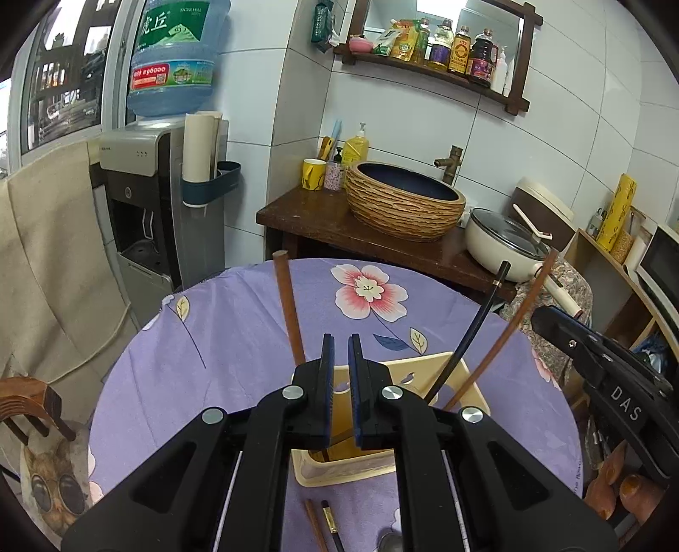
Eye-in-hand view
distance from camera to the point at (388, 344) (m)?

0.40 meters

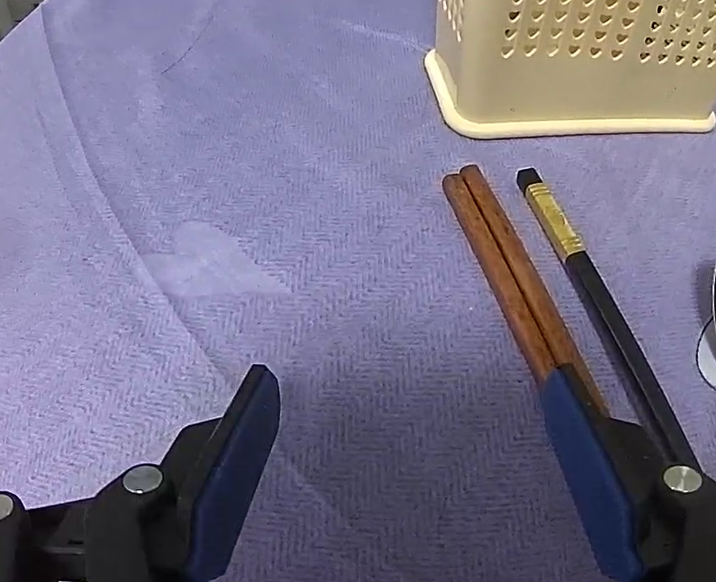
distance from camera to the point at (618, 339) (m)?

0.14 meters

